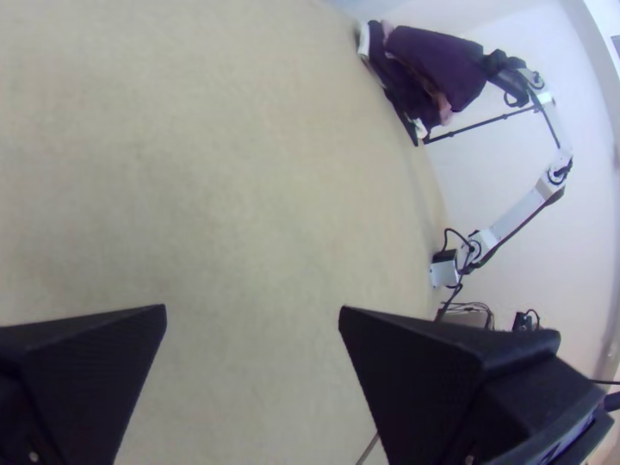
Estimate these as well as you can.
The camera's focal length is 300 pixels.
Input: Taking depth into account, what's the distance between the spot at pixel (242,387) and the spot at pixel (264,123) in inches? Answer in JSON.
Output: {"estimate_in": 10.1}
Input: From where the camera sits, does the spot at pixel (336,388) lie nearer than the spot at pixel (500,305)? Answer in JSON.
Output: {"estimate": true}
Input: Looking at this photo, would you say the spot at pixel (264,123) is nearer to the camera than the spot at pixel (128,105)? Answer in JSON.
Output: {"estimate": false}
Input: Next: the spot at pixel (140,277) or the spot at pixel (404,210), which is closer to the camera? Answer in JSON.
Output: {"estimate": "spot at pixel (140,277)"}
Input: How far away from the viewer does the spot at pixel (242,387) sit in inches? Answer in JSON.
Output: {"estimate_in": 8.5}
